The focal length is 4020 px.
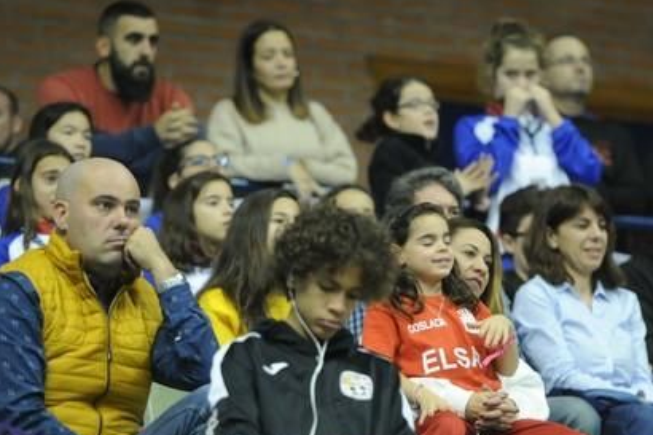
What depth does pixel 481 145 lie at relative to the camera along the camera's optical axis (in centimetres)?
1567

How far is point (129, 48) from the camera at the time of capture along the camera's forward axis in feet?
52.0

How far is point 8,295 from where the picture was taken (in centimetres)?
1046

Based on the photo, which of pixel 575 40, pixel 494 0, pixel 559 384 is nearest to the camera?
pixel 559 384

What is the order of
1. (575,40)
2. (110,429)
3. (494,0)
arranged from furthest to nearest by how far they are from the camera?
(494,0), (575,40), (110,429)

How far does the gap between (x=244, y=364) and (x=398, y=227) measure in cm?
281

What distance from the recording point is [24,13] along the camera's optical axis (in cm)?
1863

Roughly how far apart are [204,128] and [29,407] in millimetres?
6743

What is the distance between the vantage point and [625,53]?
69.6 feet

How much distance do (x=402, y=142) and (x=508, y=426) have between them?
14.3 feet

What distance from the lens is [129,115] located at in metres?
15.9

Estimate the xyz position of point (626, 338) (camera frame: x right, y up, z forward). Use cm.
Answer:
(100, -40, 1332)

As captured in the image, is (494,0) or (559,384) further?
(494,0)

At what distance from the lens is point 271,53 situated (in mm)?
15615

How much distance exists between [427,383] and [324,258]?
1.91 meters

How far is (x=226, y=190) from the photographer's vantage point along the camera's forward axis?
13.5 metres

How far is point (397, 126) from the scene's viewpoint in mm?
15728

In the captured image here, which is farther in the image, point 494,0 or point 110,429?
point 494,0

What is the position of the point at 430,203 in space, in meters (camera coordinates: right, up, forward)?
(0.34, 0.05, 12.93)

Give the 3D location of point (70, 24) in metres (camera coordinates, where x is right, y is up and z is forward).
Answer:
(-1.19, 0.90, 18.75)

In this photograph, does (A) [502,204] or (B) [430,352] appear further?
(A) [502,204]

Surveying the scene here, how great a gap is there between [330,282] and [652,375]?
184 inches

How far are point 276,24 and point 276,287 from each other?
5551mm
